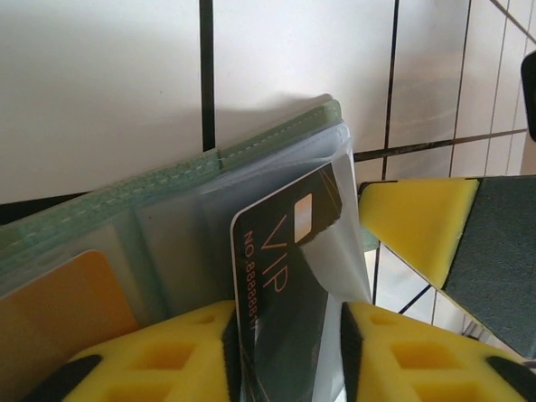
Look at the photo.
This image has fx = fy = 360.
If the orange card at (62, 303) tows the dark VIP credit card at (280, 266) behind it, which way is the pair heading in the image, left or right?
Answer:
left
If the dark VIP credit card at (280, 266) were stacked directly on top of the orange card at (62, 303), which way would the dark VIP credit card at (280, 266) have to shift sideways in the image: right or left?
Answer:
left
